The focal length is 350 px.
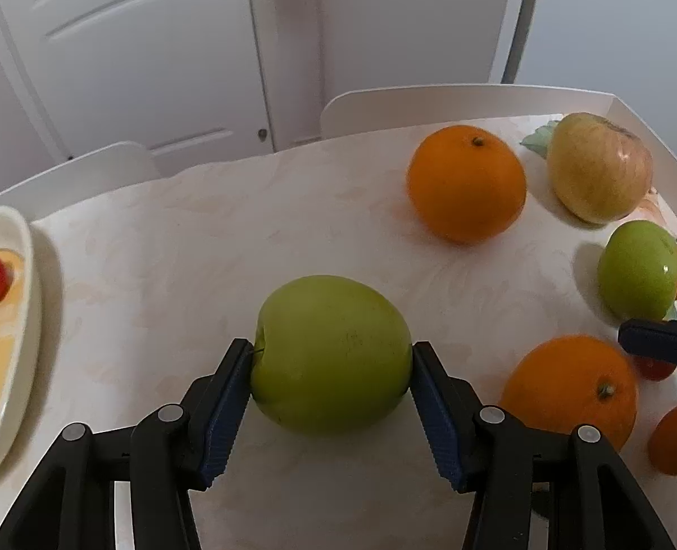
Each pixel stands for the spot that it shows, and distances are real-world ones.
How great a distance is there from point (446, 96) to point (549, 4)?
175 millimetres

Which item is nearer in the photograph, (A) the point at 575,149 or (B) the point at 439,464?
(B) the point at 439,464

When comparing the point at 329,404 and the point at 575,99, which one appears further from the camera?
the point at 575,99

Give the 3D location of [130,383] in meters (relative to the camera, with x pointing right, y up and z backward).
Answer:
(-0.092, -0.049, -0.128)

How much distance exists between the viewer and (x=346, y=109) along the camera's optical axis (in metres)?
0.183

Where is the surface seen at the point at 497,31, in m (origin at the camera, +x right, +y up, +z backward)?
(0.140, 0.210, -0.222)

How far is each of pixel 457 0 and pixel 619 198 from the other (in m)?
0.267

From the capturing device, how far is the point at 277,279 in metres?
0.155

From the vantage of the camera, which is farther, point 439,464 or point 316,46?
point 316,46

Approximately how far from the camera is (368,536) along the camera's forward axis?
0.100 meters

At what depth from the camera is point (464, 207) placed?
0.455ft

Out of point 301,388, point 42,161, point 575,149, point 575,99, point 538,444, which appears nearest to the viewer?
point 538,444

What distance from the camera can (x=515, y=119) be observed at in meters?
0.210

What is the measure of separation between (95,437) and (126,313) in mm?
91

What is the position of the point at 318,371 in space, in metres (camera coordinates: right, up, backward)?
(-0.005, -0.026, -0.092)

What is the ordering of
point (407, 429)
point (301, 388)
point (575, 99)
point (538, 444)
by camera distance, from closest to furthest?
point (538, 444)
point (301, 388)
point (407, 429)
point (575, 99)

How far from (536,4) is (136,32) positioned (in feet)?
3.198

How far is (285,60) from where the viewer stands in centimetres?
89.5

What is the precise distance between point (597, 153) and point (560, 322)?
0.295 ft

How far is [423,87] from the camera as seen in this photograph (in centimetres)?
18.0

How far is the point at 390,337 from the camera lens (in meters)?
0.100

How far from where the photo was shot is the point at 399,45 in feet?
1.380

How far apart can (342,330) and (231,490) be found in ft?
0.261
